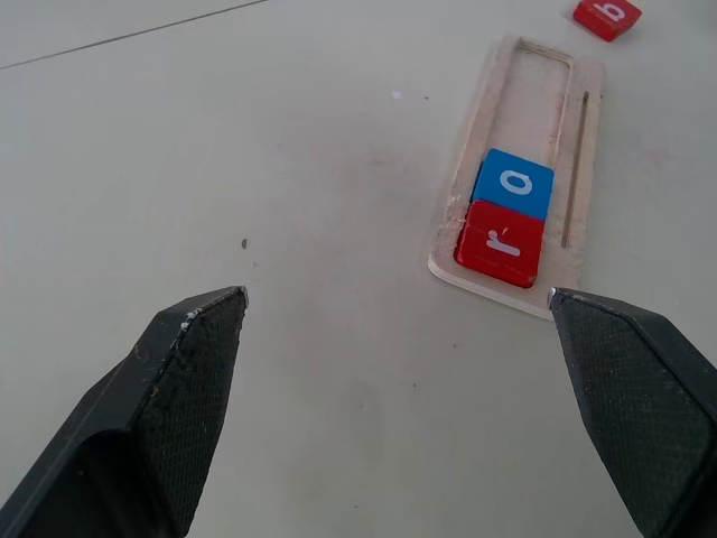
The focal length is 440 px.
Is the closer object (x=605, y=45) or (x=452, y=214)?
(x=452, y=214)

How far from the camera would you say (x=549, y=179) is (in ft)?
0.631

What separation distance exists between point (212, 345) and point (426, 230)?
0.378 ft

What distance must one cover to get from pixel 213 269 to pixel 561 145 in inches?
6.63

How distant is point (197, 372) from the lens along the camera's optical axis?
7.3 cm

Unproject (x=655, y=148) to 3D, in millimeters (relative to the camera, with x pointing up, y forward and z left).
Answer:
(61, 214, -146)

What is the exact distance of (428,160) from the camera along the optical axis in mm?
193

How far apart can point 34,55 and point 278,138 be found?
11.8cm

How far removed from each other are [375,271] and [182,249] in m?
0.071

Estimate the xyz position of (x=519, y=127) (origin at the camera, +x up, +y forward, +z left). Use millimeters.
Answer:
(70, 214, -79)

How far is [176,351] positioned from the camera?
6.7cm

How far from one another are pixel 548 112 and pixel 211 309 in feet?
0.675

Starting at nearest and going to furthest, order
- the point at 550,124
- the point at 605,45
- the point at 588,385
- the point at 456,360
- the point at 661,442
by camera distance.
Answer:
the point at 661,442 < the point at 588,385 < the point at 456,360 < the point at 550,124 < the point at 605,45

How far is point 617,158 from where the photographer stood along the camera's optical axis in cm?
20.9

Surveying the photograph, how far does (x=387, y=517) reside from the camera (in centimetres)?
12.1

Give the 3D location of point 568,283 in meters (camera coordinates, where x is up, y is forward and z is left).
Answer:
(-0.005, 0.172, -0.082)

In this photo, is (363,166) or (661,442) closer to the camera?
(661,442)

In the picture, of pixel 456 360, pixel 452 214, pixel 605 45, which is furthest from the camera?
pixel 605 45

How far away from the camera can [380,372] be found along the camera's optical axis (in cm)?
14.7

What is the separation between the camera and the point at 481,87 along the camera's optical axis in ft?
0.717

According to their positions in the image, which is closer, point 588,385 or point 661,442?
point 661,442

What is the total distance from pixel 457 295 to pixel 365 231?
0.140ft

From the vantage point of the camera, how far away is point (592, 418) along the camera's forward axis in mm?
84
